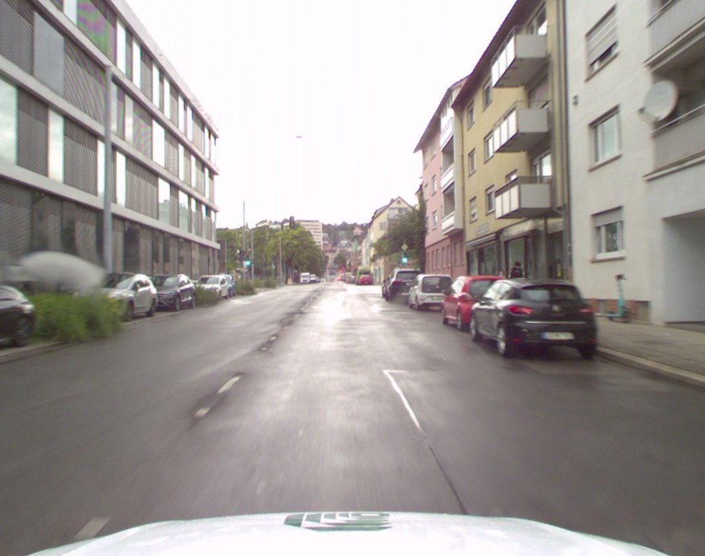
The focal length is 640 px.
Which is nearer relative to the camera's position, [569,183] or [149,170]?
[569,183]

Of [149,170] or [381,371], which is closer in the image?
[381,371]

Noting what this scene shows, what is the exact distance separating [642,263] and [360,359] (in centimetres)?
910

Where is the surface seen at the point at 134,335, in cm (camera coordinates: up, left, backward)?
(-149, 577, -1680)

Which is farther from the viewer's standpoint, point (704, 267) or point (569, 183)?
point (569, 183)

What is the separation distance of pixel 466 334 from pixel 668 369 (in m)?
6.89

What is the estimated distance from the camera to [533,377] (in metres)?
9.56

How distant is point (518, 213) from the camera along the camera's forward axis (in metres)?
24.5

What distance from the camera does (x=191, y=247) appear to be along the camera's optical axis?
5116 centimetres

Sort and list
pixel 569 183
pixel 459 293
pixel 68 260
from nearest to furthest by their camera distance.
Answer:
pixel 459 293, pixel 569 183, pixel 68 260

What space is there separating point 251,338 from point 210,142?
155 ft

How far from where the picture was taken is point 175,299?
2695 centimetres

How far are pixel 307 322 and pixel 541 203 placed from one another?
9394 mm

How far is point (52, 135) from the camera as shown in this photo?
1031 inches

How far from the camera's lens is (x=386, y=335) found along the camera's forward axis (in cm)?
1594

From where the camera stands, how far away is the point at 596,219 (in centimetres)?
1981

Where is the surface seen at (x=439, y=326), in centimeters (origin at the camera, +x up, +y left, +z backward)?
(-138, -249, -1880)

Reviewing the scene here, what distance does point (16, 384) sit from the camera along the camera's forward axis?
911 cm

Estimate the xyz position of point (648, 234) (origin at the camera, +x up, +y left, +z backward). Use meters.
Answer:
(1.07, -7.32, -16.34)

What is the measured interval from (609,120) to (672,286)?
6188 mm

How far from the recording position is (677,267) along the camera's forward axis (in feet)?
50.8

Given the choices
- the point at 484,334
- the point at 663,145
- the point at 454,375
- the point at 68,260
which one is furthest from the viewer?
the point at 68,260

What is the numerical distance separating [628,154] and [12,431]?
16017mm
